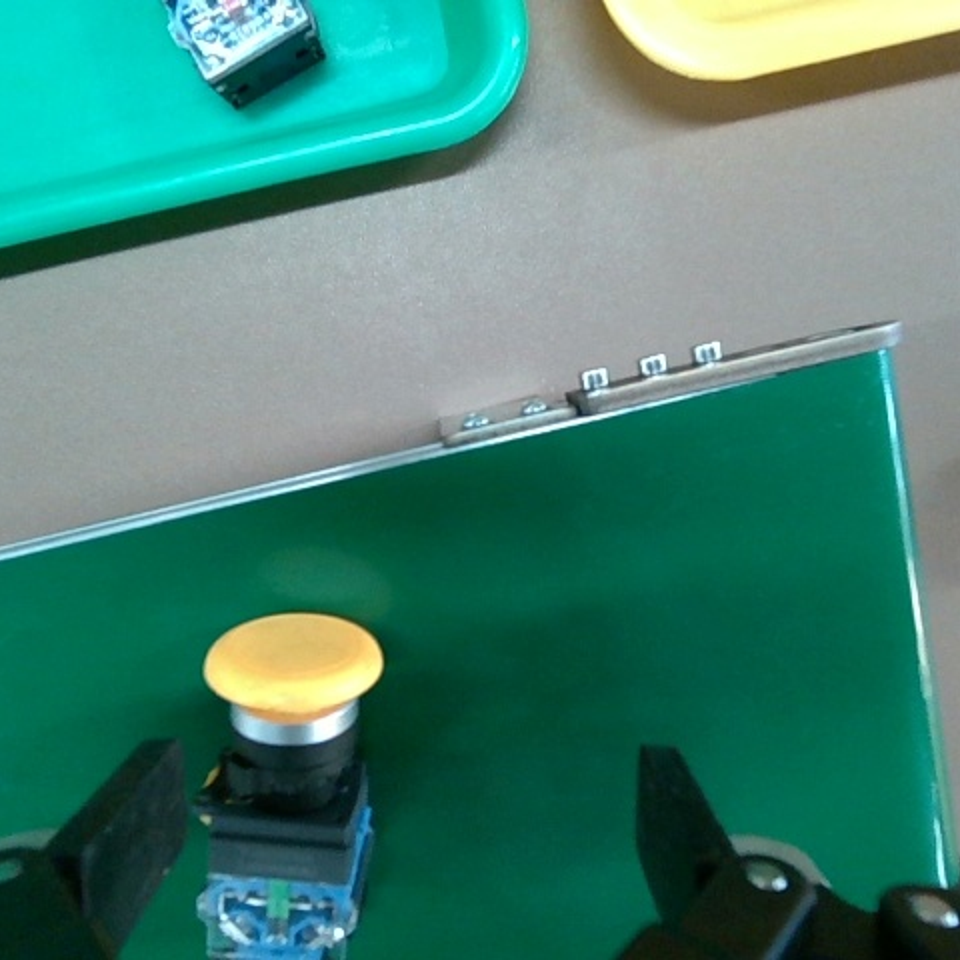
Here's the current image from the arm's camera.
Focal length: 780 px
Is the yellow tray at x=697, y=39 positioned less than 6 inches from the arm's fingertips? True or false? False
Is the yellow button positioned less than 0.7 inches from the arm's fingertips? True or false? False
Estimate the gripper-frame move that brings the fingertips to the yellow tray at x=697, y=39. 2.9 inches right, 6.8 inches up, 2.5 inches forward
